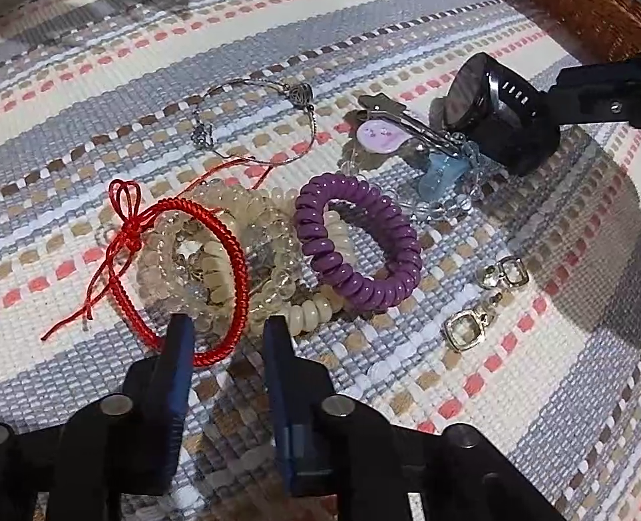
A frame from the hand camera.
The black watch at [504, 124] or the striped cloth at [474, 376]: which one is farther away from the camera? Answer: black watch
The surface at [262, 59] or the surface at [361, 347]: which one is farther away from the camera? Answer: surface at [262, 59]
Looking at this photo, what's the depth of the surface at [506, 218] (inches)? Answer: 7.3
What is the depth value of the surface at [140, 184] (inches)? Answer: 6.4
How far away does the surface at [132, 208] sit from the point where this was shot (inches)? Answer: 6.1
